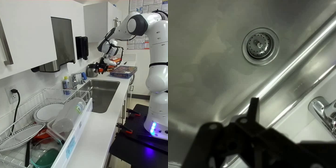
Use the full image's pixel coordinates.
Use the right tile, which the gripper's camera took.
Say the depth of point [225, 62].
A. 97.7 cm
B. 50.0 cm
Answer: B. 50.0 cm
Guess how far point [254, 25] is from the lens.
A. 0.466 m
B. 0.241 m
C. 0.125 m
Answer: A. 0.466 m
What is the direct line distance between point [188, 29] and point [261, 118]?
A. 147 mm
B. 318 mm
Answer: B. 318 mm
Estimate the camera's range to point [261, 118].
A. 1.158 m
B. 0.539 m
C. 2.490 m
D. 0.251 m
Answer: B. 0.539 m
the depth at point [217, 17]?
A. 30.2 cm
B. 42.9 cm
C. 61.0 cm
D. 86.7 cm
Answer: B. 42.9 cm
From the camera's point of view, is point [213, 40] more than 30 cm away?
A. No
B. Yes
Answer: B. Yes
